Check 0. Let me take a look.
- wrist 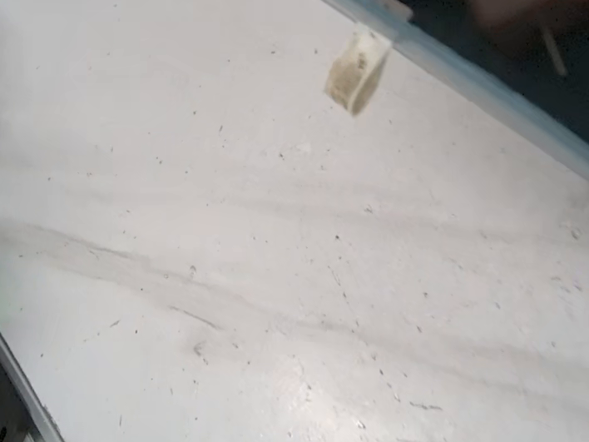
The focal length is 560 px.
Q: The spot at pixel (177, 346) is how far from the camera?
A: 31.6 cm.
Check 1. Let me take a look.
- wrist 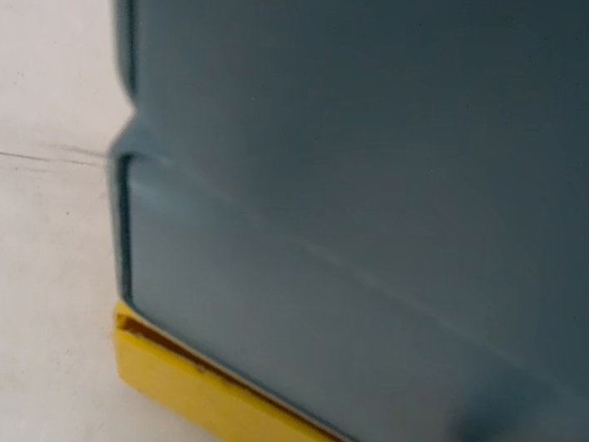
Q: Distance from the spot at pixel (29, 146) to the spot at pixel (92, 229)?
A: 4.0 cm.
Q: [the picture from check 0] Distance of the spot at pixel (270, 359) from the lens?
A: 28.2 cm.
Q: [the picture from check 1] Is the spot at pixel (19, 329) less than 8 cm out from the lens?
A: No.
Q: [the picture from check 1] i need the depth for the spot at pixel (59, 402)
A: 18.3 cm.
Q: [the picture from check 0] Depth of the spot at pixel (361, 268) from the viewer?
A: 26.1 cm.
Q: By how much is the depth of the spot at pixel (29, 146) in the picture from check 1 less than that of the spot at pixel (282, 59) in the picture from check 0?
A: 8.9 cm.
